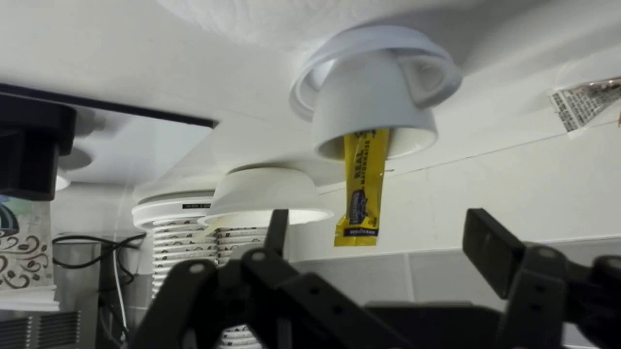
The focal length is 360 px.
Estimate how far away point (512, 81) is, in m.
0.232
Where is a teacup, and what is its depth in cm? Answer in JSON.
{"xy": [373, 97], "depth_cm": 15.4}
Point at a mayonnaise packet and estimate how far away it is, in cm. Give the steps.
Position in the image: (363, 187)
Edges: (345, 186), (382, 189)
Span in the image = sqrt((382 - 345)**2 + (189 - 186)**2) = 37 px
Physical span ~ 1.9 cm
Depth = focal length * physical span / span in the image = 360 * 1.9 / 37 = 18.5 cm
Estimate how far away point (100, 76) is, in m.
0.188
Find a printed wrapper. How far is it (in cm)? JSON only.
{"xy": [582, 103], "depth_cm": 24.3}
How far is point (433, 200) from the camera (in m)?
0.432
